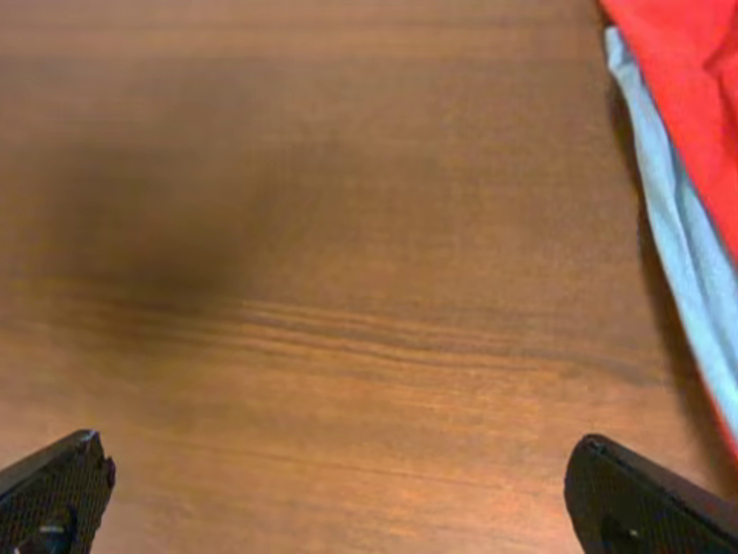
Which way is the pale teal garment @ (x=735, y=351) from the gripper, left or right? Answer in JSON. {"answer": "right"}
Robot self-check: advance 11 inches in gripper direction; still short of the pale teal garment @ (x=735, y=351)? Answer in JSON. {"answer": false}
